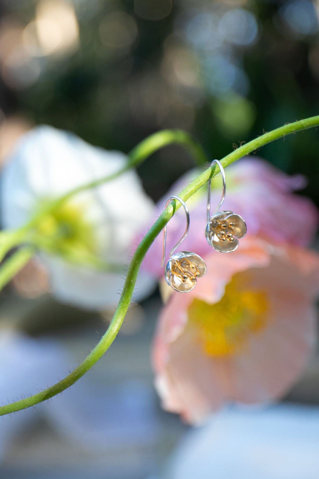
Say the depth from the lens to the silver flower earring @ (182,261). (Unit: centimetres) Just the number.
18.8

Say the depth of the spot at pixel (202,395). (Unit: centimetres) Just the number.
27.7

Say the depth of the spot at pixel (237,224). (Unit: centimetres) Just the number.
19.0

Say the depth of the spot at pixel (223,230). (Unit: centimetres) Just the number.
19.0

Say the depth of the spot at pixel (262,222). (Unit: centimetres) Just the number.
25.6

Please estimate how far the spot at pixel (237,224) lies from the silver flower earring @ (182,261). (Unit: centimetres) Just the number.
1.9

